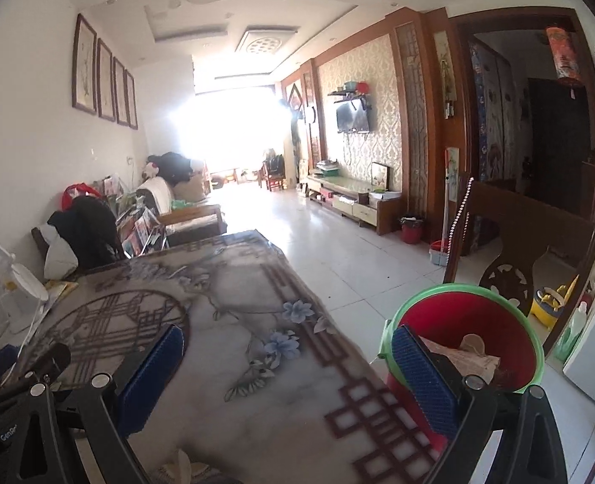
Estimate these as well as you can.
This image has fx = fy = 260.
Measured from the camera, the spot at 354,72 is 110.1 inches away.
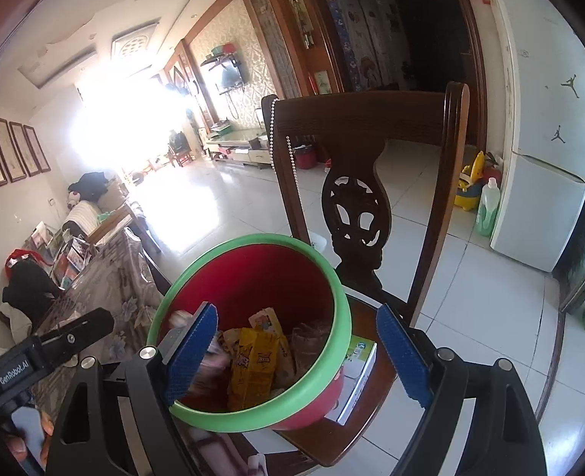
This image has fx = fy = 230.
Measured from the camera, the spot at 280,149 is 20.3 inches away.
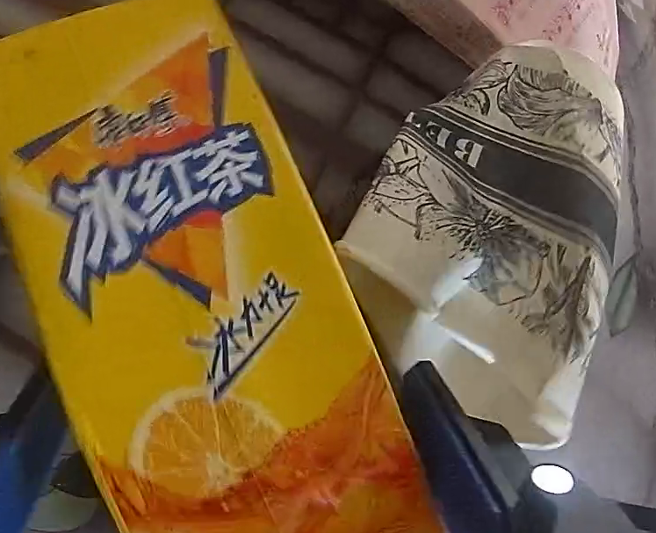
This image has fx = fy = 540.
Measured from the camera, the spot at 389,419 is 3.6 inches away.
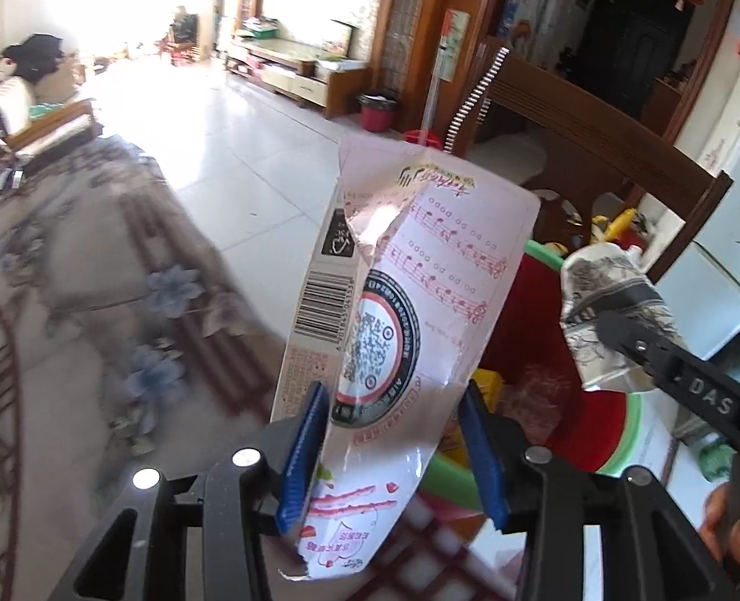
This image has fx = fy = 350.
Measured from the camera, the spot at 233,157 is 72.4 inches away.
